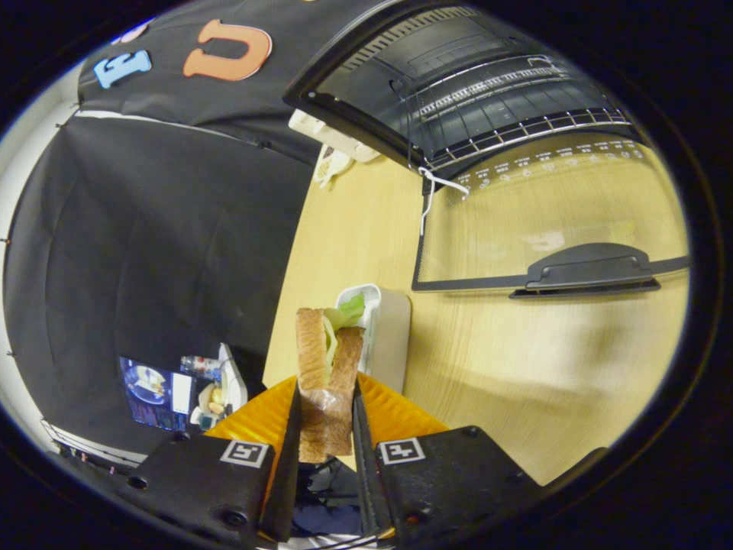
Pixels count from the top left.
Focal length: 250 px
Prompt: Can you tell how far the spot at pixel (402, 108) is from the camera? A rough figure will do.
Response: 21 centimeters

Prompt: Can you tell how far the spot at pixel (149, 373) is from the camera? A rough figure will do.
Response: 60 centimeters

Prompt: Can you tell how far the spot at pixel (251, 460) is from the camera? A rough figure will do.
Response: 5 centimeters

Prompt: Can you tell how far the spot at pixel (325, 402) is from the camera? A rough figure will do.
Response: 11 centimeters

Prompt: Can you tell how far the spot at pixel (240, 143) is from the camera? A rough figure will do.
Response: 79 centimeters

